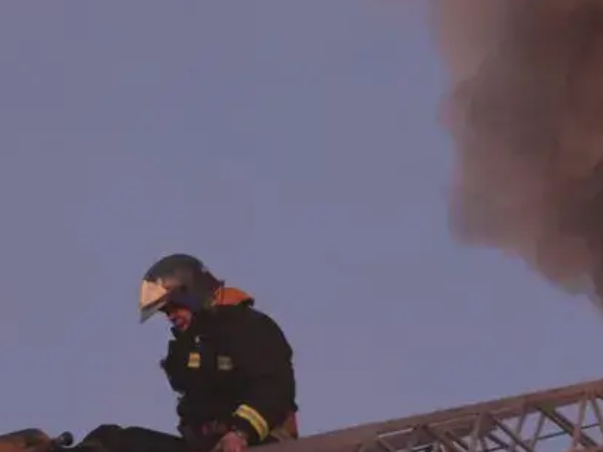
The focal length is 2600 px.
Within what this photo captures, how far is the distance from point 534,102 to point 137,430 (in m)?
4.47

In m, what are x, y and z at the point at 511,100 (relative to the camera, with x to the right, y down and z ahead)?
(1.25, -0.75, 15.36)

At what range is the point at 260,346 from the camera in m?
12.1

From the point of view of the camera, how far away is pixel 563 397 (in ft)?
42.7

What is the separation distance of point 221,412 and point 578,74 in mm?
3882

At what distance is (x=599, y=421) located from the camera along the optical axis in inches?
517

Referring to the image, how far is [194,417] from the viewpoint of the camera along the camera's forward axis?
1235 cm

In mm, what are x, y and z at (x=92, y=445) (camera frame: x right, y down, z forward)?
(-905, 950, 11254)

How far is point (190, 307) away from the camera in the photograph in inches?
489

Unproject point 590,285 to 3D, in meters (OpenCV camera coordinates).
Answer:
(1.73, 0.35, 15.48)

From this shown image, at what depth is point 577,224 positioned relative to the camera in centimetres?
1526

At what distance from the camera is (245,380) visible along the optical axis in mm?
12116

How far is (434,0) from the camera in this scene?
1603 cm

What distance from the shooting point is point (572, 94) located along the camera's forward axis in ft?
49.6
